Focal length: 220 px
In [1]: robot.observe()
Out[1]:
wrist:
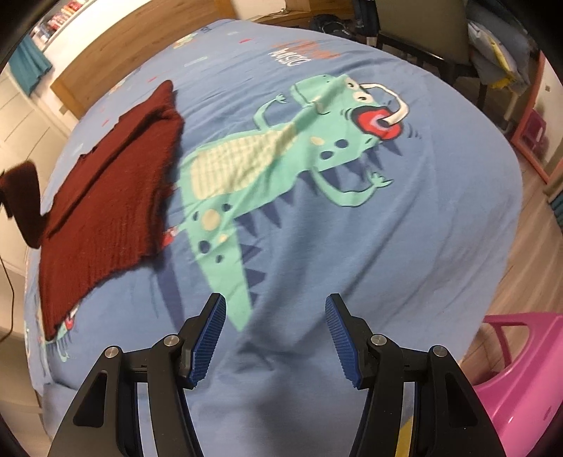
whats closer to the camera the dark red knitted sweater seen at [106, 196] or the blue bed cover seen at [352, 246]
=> The blue bed cover is in front.
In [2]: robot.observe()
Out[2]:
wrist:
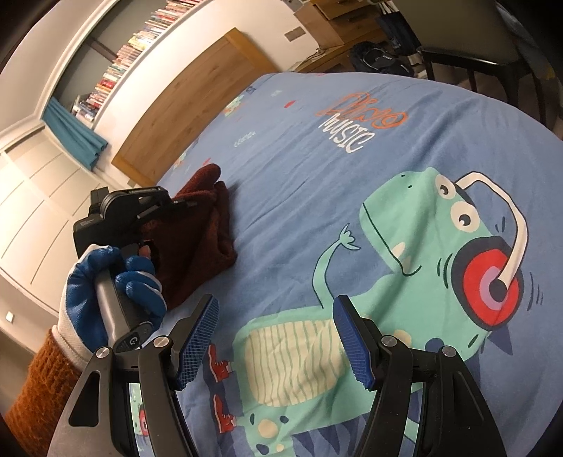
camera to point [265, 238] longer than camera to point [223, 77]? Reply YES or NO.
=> NO.
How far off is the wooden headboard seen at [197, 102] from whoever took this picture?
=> The wooden headboard seen at [197, 102] sits about 1342 mm away.
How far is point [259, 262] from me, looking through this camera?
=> Its depth is about 249 mm.
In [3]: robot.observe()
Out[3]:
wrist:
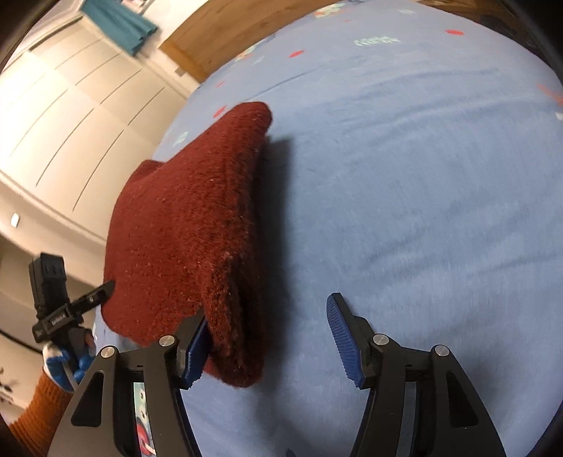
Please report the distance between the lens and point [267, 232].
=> That's 169 mm.
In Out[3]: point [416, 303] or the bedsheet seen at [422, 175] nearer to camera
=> The closer one is point [416, 303].
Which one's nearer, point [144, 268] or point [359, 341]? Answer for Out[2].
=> Point [359, 341], it seems.
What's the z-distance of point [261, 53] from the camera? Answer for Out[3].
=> Estimated at 609 mm.
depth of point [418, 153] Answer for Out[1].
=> It's about 172 mm away.
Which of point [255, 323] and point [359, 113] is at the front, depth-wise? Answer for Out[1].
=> The closer one is point [255, 323].
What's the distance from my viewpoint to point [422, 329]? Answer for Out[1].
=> Roughly 127 mm from the viewpoint.
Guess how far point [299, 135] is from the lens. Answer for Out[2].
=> Point [299, 135] sits about 366 mm away.
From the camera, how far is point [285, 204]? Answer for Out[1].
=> Roughly 188 mm.
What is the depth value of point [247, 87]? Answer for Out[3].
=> Depth: 415 mm.
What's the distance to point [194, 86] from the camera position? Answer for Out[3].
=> I'd estimate 1344 mm.
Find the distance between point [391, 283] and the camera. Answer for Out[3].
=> 100 mm, roughly.
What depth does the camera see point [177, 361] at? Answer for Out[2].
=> Around 65 mm.
